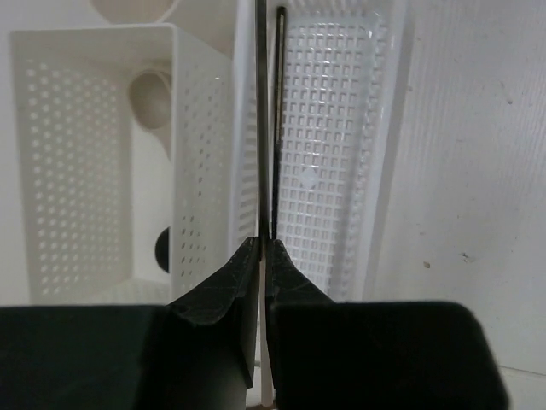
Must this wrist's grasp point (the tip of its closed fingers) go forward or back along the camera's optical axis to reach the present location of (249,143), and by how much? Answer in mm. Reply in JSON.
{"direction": "forward", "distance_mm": 99}

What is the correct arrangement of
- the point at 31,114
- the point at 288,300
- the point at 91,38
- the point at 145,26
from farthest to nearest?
the point at 31,114
the point at 91,38
the point at 145,26
the point at 288,300

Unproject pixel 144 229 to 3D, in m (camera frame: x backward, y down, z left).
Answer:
(-0.315, 0.018, 0.124)

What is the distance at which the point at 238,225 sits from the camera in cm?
25.6

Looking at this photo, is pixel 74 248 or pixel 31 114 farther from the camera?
pixel 74 248

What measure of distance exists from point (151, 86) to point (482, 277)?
0.29 metres

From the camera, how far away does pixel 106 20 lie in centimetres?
20.7

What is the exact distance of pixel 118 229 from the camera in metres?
0.31

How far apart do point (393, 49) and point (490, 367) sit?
0.24 m

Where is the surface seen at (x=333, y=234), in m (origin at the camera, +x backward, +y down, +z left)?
(-0.265, 0.020, -0.046)

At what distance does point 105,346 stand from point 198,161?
183 mm

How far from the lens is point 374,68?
23.6 cm

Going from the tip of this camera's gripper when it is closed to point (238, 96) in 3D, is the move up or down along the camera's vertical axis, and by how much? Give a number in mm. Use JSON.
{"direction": "up", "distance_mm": 94}

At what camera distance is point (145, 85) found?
25.9 centimetres

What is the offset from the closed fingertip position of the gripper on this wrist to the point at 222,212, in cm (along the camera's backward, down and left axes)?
(-9.3, -1.4, 3.3)

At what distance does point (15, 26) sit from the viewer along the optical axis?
32.3 cm

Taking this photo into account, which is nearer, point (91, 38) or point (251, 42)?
point (91, 38)

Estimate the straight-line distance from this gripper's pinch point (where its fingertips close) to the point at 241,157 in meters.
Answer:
0.11

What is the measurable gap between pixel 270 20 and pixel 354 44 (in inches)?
2.50

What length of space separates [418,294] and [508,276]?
62 mm

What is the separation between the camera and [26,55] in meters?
0.21

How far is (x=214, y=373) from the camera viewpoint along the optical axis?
56 mm

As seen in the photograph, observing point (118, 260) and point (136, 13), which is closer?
point (136, 13)

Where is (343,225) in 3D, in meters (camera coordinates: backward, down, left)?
(-0.260, 0.013, -0.053)

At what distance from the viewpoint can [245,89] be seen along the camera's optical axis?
23.2cm

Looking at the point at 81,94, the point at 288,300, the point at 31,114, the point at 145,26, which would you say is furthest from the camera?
the point at 81,94

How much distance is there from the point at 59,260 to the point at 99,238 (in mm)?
39
